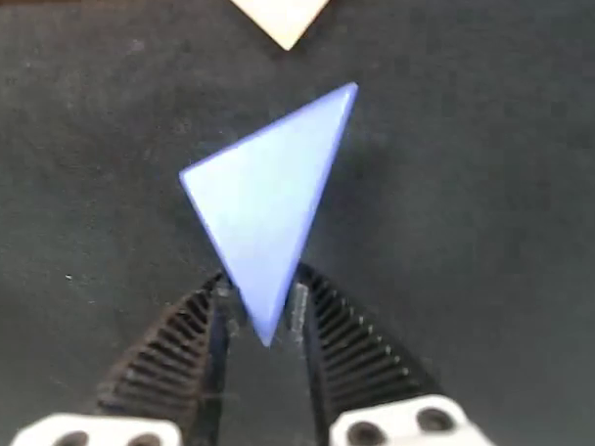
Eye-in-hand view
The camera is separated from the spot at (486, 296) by 210 millimetres.
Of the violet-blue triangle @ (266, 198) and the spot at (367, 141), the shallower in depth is the violet-blue triangle @ (266, 198).
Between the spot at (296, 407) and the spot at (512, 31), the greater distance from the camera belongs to the spot at (296, 407).
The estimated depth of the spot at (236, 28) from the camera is 147 millimetres.
